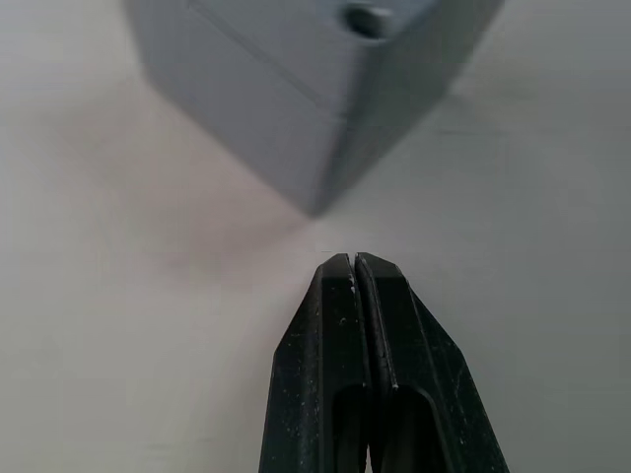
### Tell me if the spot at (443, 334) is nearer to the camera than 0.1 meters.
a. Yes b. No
a

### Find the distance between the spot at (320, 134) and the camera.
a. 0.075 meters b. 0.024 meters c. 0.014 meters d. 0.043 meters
a

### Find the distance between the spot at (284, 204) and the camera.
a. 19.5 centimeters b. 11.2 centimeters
b

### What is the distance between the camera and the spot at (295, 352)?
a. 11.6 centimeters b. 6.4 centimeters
b

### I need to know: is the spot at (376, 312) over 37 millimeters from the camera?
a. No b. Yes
b

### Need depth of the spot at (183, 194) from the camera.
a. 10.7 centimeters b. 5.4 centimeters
a

